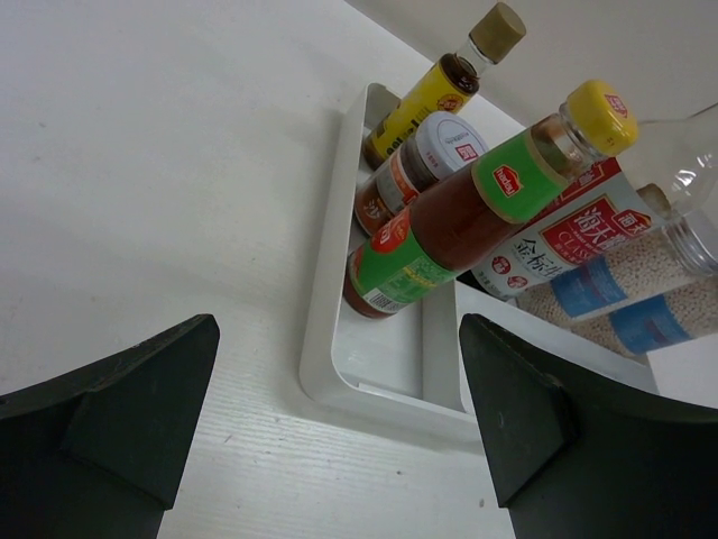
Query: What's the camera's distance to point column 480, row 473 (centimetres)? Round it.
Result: About 31 cm.
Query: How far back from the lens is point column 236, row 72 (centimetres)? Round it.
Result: Roughly 35 cm.
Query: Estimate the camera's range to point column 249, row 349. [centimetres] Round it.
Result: Its depth is about 26 cm.
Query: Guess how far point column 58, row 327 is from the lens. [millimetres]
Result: Estimated at 209 mm.
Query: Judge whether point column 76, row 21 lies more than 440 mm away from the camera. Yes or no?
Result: No.
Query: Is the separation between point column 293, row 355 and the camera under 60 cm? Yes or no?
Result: Yes.
